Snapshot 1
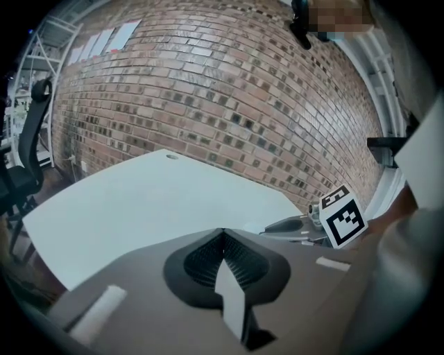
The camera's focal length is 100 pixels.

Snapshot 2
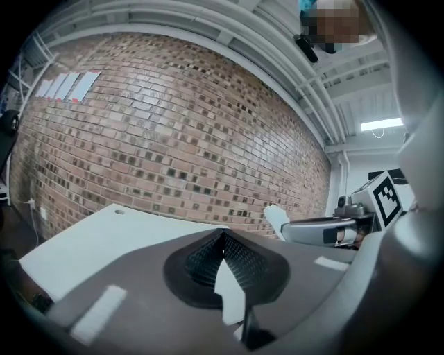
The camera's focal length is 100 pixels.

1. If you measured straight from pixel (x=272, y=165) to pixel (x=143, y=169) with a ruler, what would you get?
approx. 106.1 cm
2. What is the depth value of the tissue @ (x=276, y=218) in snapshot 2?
approx. 13.8 cm
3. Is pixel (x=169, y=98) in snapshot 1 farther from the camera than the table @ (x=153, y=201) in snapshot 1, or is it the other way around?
pixel (x=169, y=98) in snapshot 1
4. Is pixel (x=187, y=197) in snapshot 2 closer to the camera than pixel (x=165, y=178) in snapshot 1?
no
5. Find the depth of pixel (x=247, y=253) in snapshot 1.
approx. 6.7 cm
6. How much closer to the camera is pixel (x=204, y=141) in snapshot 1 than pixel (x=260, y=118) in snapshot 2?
37.8 cm
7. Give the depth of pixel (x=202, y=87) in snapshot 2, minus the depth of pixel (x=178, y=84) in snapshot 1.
26.4 cm
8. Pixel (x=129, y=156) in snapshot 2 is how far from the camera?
approx. 50.2 cm
